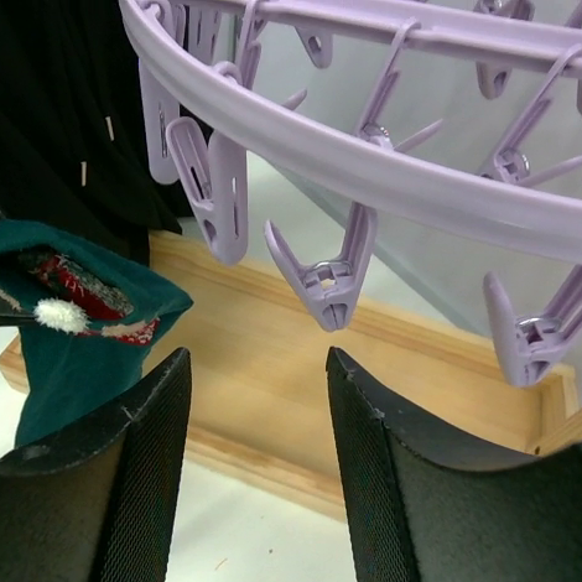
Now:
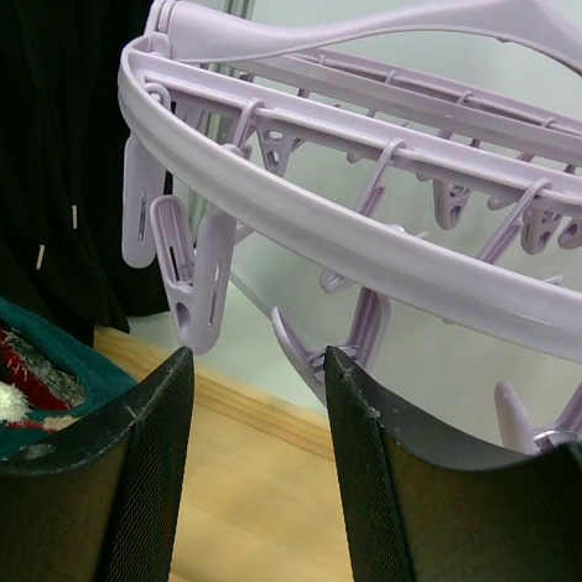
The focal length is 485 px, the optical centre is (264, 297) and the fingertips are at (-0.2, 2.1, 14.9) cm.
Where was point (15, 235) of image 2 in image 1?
[57, 157]
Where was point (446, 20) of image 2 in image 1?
out of view
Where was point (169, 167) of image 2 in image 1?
[173, 93]
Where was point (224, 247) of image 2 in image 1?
[237, 162]
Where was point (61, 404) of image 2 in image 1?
[116, 313]
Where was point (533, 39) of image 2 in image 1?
out of view
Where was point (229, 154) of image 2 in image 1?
[221, 78]
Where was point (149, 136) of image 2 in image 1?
[151, 62]
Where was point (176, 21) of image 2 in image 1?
out of view
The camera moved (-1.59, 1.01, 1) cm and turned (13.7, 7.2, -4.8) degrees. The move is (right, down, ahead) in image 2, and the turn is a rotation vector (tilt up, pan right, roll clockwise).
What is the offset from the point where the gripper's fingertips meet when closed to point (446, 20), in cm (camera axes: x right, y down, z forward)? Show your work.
In image 1: out of view, so can't triangulate
Depth by eye ≈ 21.5 cm
Right of the camera ≈ 8.2 cm
Down from the camera ≈ -12.4 cm
Offset = (right, down, depth) - fingertips = (8.2, -12.4, 21.5) - (-0.2, 2.1, 14.9) = (8.4, -14.5, 6.6) cm
Between the fingers? no
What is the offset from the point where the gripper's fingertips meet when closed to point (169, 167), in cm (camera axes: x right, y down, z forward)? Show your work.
In image 1: (173, 93)
Lens distortion: small
Without the rotation = (173, 93) rotated by (-13.7, -7.2, 4.8) degrees = (129, 206)
Shift in x = 129 - 169 = -40 px
Pixels from centre = 129 - 264 = -135 px
Depth = (focal length * move right - pixels from centre * move ahead) / shift = (485 * (-1.59) - (-135) * 1) / (-40) = (-771.15 - (-135)) / (-40) = -636.15 / (-40) = 15.9 cm
Right of the camera = (x - centre x) * depth / focal length = (169 - 264) * 15.9 / 485 = -3.1 cm
Down from the camera = (y - centre y) * depth / focal length = (167 - 297) * 15.9 / 485 = -4.3 cm
Offset = (right, down, depth) - fingertips = (-3.1, -4.3, 15.9) - (-0.2, 2.1, 14.9) = (-2.9, -6.4, 1.0) cm
Between the fingers? no
